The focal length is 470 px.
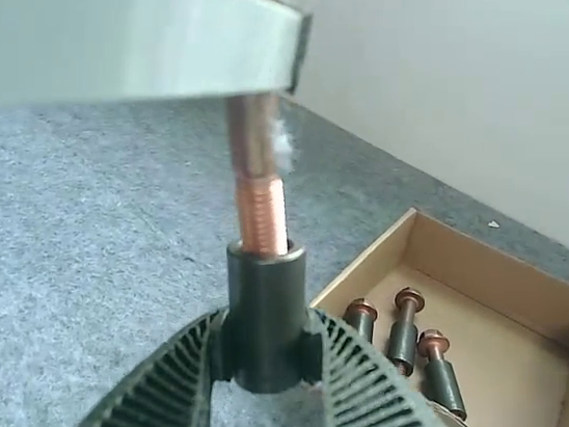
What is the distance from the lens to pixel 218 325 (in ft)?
0.363

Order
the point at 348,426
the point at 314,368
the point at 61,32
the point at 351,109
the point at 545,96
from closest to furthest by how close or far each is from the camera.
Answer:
the point at 61,32, the point at 348,426, the point at 314,368, the point at 545,96, the point at 351,109

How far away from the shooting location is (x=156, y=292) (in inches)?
12.69

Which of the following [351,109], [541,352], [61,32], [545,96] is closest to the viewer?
[61,32]

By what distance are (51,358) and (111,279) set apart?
0.227 feet

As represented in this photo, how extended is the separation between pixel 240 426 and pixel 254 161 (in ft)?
0.655

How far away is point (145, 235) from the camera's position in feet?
1.216

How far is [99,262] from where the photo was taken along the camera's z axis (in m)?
0.338

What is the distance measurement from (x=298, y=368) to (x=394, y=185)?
40.3cm

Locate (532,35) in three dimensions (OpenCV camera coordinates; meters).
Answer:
(0.214, -0.153, 0.404)

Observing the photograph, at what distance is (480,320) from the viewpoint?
1.108 ft

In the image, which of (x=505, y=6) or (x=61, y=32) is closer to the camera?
(x=61, y=32)

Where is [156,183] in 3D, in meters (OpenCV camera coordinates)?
(-0.118, -0.028, 0.435)

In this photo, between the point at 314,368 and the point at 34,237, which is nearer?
the point at 314,368

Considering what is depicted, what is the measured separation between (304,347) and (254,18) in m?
0.074

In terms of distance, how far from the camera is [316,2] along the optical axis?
22.09 inches

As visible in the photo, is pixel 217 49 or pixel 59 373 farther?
pixel 59 373

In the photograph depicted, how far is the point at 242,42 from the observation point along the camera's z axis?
0.214 feet

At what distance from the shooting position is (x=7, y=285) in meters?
0.310

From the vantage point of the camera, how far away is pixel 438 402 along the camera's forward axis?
10.33 inches

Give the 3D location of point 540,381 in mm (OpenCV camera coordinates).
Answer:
(167, 110, 300)

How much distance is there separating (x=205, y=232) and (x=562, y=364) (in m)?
0.279
